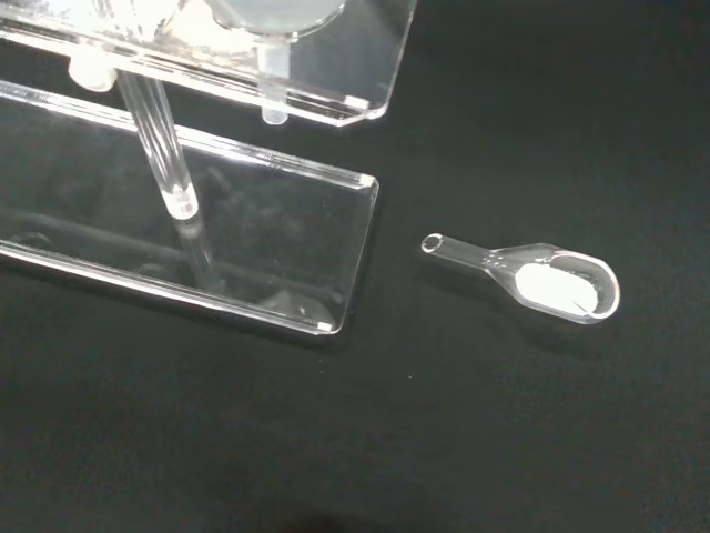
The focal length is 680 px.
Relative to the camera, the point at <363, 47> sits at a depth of 19.6 centimeters.
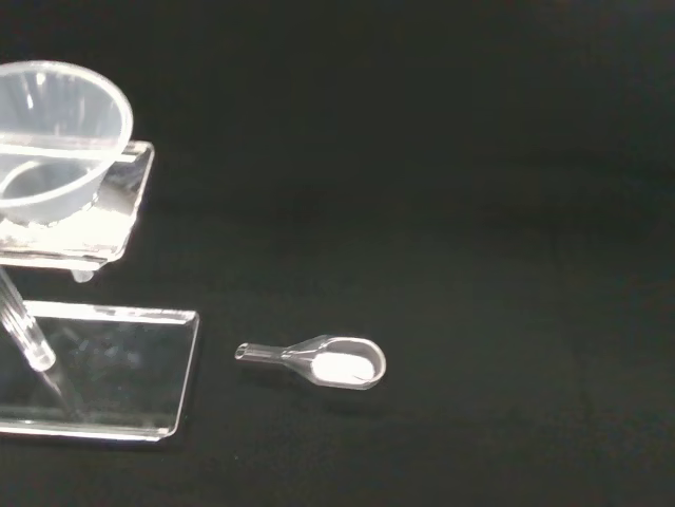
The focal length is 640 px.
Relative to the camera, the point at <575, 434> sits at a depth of 45.0 centimeters.
